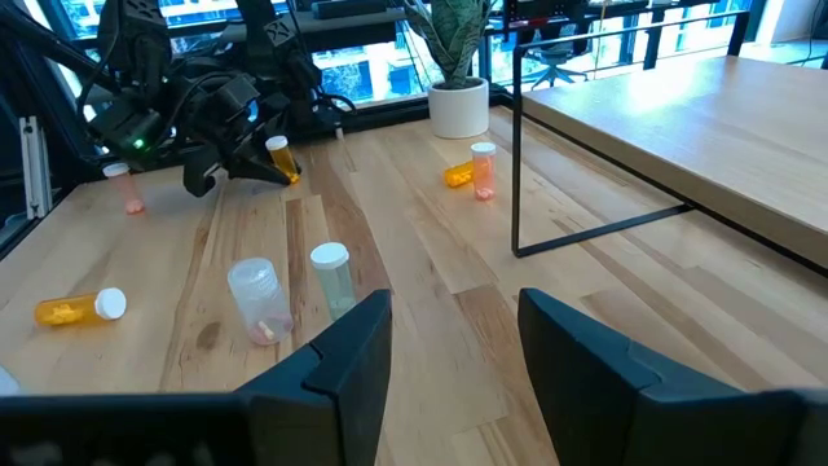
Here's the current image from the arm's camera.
If the image were spun half a turn in its own plane, would the pink bottle near column 484, row 149 lie to the right or left of the white cap near column 329, row 254?
=> left
Cutting away the image from the top down, is the white cap near column 329, row 254 gone before the pink bottle near column 484, row 149?
=> no
